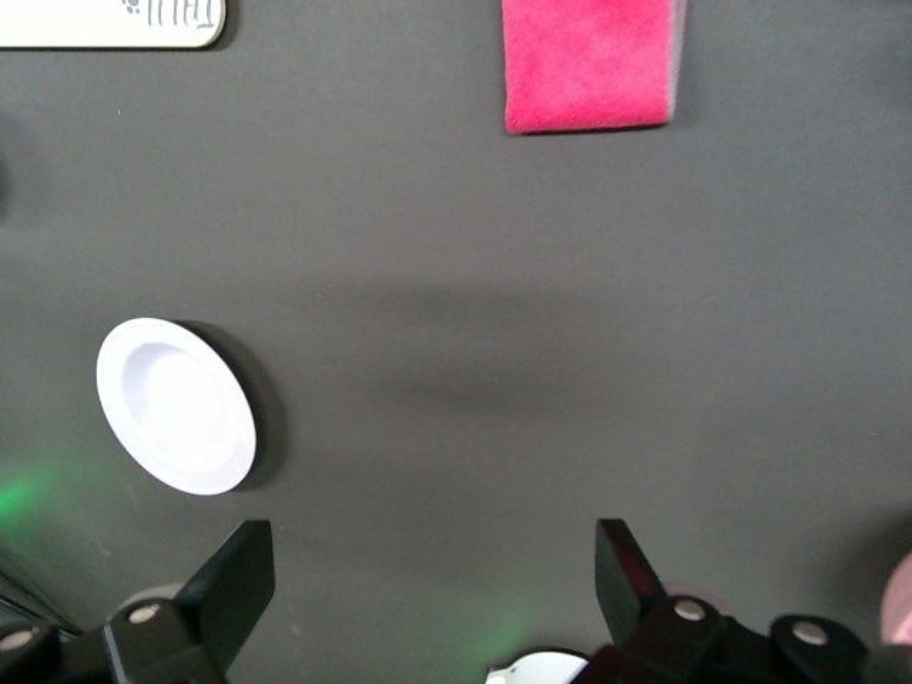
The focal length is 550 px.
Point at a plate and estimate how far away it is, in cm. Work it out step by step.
Position in the image: (175, 405)
Edge pixels: (118, 326), (233, 486)
Size in pixels = sqrt((233 - 118)^2 + (486 - 326)^2) = 197 px
True size ≈ 22.0 cm
Distance = focal length * true size / size in pixels = 550 * 22.0 / 197 = 61.4 cm
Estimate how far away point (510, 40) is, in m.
0.398
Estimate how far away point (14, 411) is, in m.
0.780
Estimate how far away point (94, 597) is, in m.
0.879
